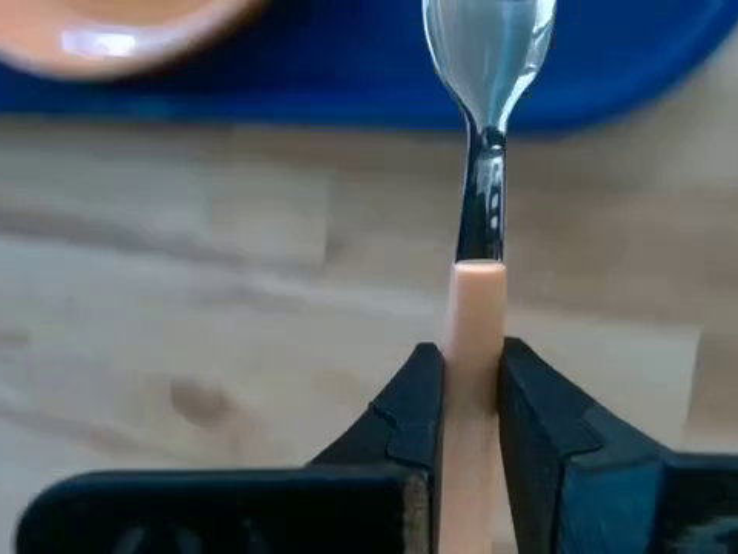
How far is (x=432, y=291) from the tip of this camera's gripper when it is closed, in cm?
9.5

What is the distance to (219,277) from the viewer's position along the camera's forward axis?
0.240 metres

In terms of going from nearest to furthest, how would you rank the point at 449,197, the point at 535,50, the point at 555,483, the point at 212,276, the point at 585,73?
the point at 555,483 < the point at 535,50 < the point at 585,73 < the point at 449,197 < the point at 212,276

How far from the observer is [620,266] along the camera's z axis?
17.4cm

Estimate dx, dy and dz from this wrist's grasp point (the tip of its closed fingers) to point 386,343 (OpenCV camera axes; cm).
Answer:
(-1.3, 0.9, 10.3)

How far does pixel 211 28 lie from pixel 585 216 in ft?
0.502

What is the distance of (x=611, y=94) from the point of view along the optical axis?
153mm

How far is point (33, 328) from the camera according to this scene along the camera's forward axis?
0.941ft

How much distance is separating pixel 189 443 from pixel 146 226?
0.109m

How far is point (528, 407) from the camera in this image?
73 millimetres

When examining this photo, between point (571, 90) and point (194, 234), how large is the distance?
17.6cm

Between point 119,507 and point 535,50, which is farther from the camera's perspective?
point 535,50

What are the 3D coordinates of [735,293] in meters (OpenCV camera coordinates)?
(0.127, 0.006, 0.160)

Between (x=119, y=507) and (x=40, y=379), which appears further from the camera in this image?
(x=40, y=379)

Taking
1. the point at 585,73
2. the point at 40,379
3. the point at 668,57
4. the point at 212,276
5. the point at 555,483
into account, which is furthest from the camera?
the point at 40,379

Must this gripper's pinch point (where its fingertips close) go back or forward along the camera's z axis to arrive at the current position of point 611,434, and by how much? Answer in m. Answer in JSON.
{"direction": "back", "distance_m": 0.044}

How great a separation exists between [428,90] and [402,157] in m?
0.028

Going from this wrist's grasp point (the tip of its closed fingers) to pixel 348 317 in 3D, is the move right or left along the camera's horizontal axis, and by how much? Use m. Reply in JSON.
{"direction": "left", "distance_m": 0.029}

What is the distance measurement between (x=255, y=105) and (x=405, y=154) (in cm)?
6.3

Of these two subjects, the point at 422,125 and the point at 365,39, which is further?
the point at 365,39

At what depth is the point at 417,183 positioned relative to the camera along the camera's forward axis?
0.202 m

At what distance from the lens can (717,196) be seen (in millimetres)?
160

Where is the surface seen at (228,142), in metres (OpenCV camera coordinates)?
(-0.064, -0.062, 0.235)

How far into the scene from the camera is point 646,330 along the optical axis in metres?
0.172

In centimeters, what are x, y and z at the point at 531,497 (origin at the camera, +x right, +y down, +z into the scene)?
(2.5, 3.3, 7.3)

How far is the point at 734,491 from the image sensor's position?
0.107 ft

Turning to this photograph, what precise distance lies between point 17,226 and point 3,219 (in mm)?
11
